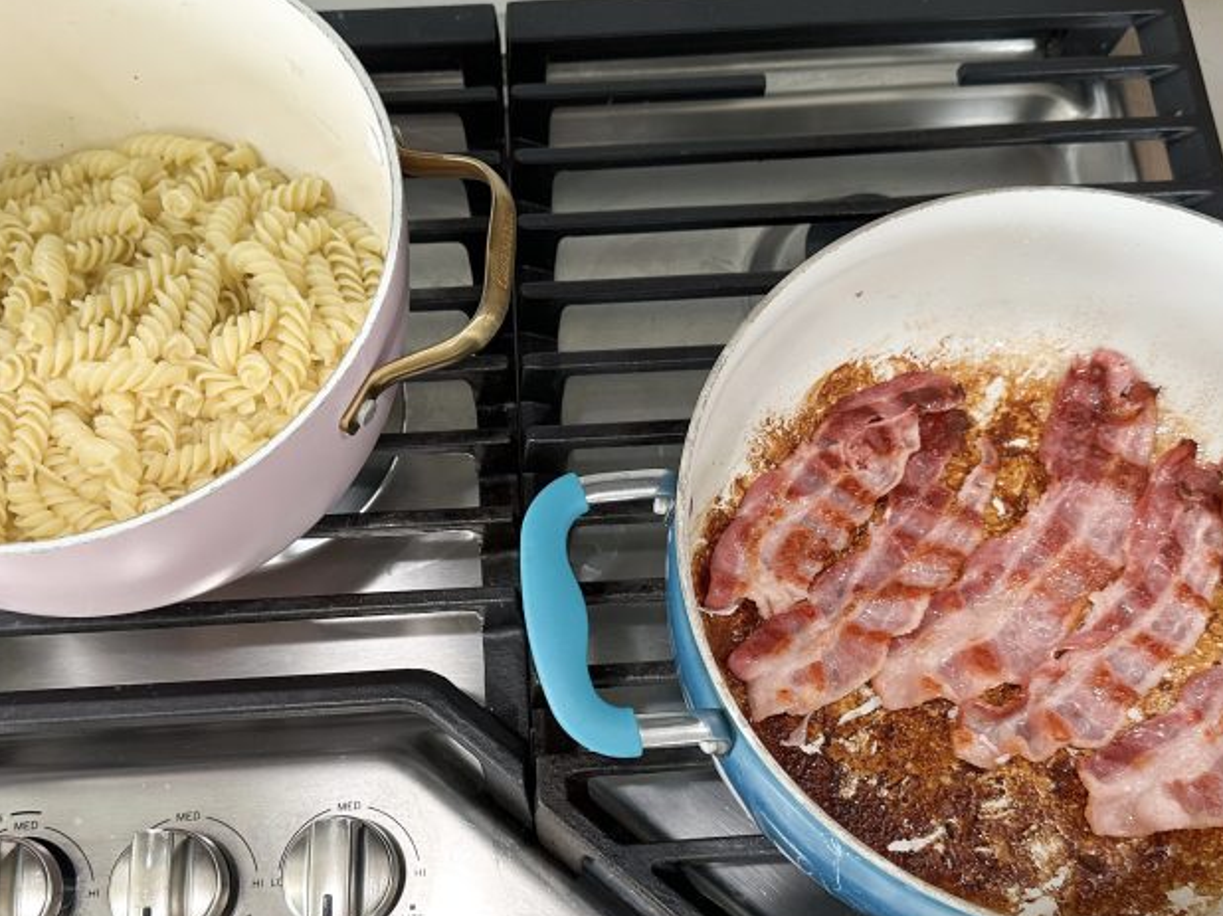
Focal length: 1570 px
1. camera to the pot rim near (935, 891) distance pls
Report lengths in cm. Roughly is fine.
approximately 46cm
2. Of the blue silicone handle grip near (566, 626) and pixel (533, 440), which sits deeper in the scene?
pixel (533, 440)
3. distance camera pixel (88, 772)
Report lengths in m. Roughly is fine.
approximately 0.54m
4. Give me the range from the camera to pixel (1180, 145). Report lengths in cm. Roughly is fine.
approximately 64cm
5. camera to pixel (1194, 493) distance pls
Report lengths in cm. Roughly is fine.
approximately 61cm
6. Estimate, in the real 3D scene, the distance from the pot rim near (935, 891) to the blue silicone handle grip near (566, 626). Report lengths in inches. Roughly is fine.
approximately 5in
